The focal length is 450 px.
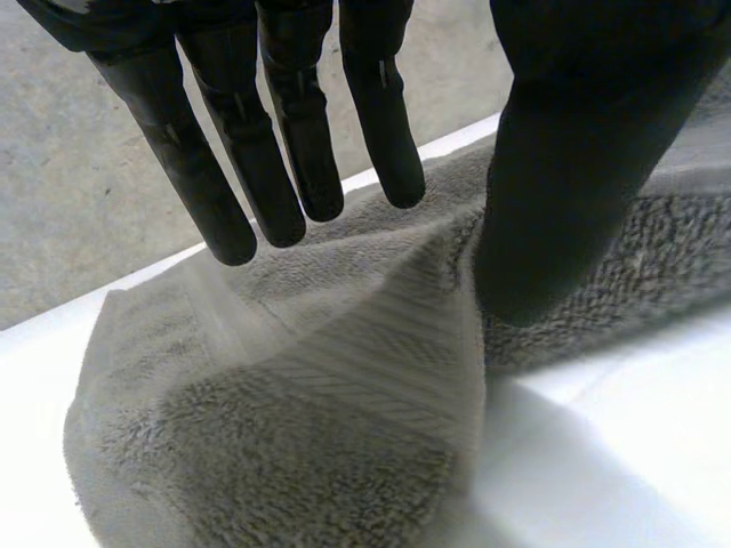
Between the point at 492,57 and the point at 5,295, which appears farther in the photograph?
the point at 492,57

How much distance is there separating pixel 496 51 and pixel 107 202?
633mm

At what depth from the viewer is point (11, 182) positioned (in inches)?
19.11

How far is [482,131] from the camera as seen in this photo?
698mm

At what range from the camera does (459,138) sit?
0.691 m

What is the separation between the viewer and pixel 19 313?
508 mm

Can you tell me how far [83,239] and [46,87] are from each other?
168mm

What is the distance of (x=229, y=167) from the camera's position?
1.910 feet

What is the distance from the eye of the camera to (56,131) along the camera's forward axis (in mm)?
495

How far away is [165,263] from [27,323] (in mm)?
157

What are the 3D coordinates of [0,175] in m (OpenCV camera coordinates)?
(-0.396, -0.111, 0.480)

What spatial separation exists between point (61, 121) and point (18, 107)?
0.038m

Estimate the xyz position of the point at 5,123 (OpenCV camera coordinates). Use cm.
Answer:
(-38.5, -16.4, 47.4)

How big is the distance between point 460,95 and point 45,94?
56.5 centimetres

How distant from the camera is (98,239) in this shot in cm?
53.2

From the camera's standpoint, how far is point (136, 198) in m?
0.542

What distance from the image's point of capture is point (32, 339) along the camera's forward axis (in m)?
0.448

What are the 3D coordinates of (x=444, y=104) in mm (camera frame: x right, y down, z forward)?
(125, -277, 714)

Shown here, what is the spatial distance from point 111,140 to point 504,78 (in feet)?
1.998
